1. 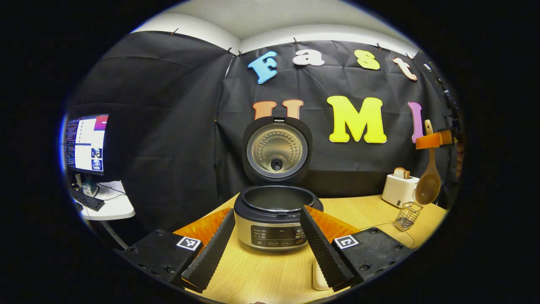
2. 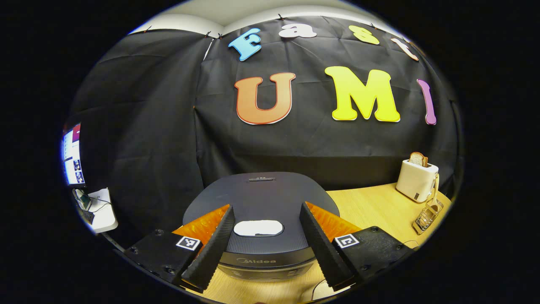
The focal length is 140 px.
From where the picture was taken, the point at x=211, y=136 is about 648 millimetres away.
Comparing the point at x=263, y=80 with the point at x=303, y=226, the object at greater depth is the point at x=263, y=80.
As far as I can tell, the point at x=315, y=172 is 532 millimetres from the camera.
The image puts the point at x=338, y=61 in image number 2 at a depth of 399 millimetres.
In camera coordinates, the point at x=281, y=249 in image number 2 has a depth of 90 millimetres.
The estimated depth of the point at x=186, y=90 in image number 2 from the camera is 585 millimetres.
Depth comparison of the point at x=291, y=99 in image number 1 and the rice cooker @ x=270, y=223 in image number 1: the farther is the point at x=291, y=99 in image number 1.
